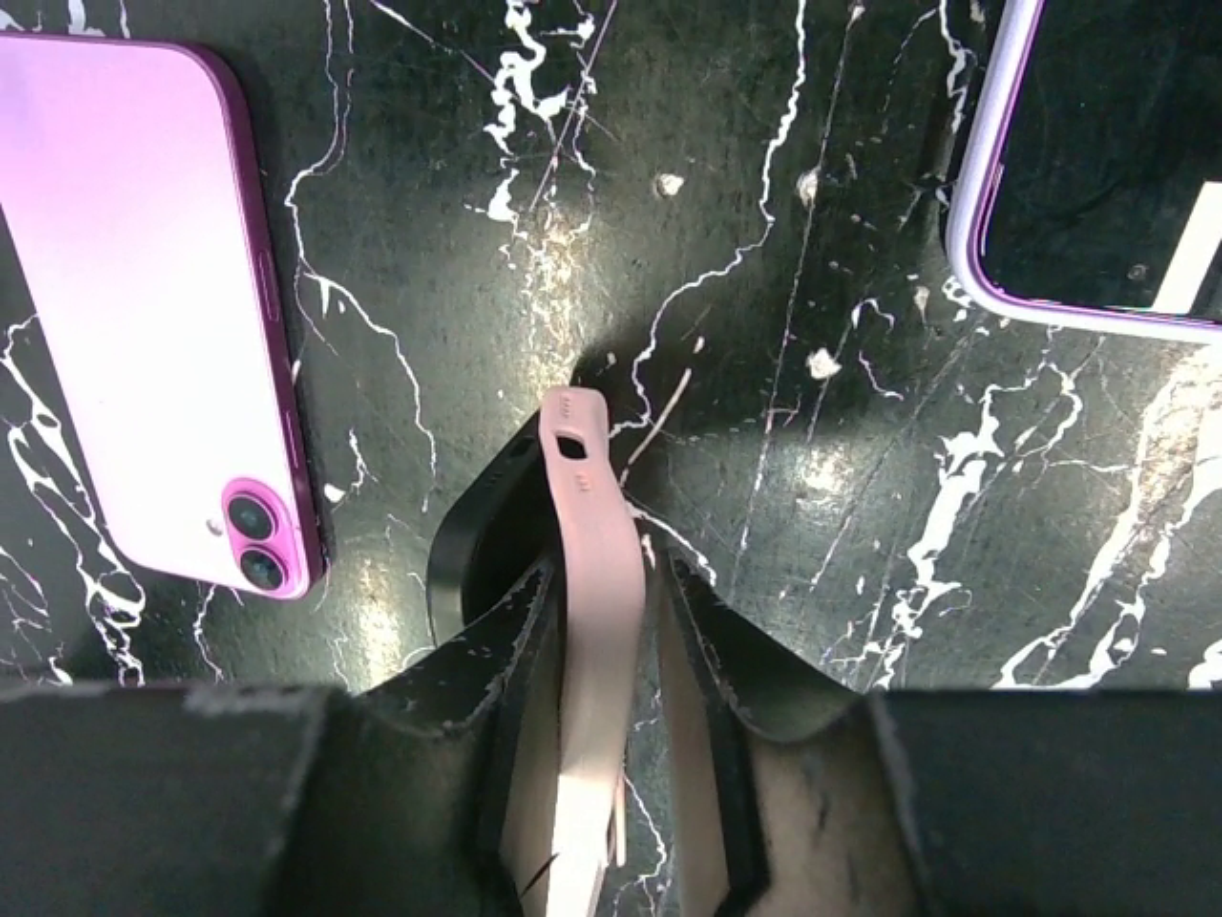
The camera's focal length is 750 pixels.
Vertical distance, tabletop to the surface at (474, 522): 0.064 metres
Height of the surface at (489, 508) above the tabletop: 0.060 metres
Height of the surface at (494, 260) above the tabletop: 0.000 metres
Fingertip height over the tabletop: 0.037 metres
